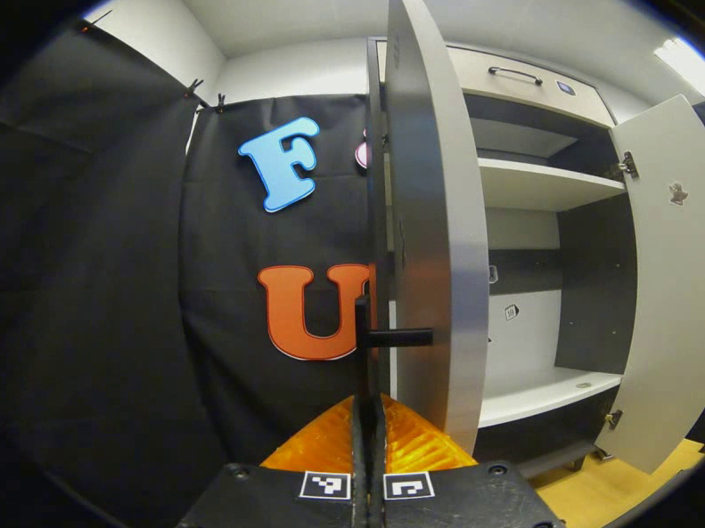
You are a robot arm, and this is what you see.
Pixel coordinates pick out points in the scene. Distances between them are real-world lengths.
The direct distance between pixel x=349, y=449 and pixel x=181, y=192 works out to 36.4 in.
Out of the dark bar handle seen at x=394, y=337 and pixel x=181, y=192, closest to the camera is the dark bar handle seen at x=394, y=337.
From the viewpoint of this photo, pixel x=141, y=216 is 22.2 in away.
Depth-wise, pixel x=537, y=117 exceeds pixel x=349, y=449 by 11.7 in.
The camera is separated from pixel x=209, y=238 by 29.8 in.
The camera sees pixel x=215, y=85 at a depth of 37.9 in.
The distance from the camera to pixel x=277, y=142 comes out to 32.2 in.
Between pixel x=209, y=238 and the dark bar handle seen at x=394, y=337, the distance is 30.8 in.
